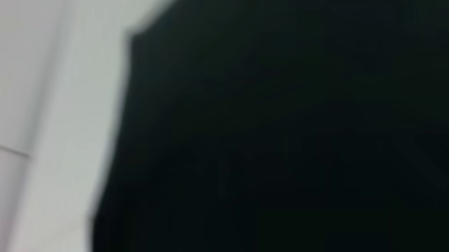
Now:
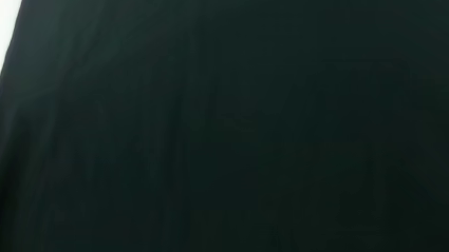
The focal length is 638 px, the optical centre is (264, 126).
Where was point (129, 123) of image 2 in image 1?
[199, 169]
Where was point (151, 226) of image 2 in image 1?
[221, 246]
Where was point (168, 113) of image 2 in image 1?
[226, 155]
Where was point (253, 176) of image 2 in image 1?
[288, 194]
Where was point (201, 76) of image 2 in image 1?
[247, 122]
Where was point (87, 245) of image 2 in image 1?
out of view
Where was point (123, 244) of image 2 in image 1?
out of view
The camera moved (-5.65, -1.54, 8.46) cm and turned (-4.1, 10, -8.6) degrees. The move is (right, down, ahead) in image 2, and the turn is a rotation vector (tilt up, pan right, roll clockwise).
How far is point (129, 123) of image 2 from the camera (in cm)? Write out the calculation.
Same point in image 1: (199, 169)
Lens distortion: small
Corrected for the turn = (199, 169) rotated by (4.1, -10, 8.6) degrees = (81, 105)
Parallax in x = 81 − 129 = -48 px
Pixels from centre = 81 − 264 = -183 px
Depth = (focal length × move right − pixels from centre × move ahead) / parallax = (638 × (-5.65) − (-183) × 8.46) / (-48) = (-3604.7 − (-1548.18)) / (-48) = -2056.52 / (-48) = 42.8 cm
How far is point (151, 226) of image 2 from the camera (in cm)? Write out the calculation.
Same point in image 1: (221, 246)
Lens distortion: small
Corrected for the turn = (221, 246) rotated by (4.1, -10, 8.6) degrees = (93, 186)
Parallax in x = 93 − 151 = -58 px
Pixels from centre = 93 − 264 = -171 px
Depth = (focal length × move right − pixels from centre × move ahead) / parallax = (638 × (-5.65) − (-171) × 8.46) / (-58) = (-3604.7 − (-1446.66)) / (-58) = -2158.04 / (-58) = 37.2 cm
